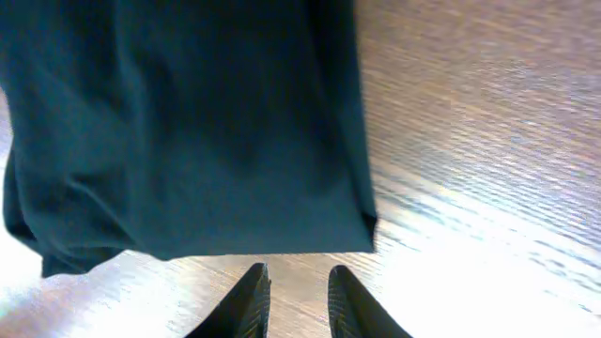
How much do the fingers need to go left or right to get in line with the black fabric @ (x=189, y=153), in inches? A rough figure will do. Say it as you would aloud. -> Two inches to the left
Would a 1 inch advance of the TCP along its approach vector fall short of the black fabric @ (x=189, y=153)? -> Yes
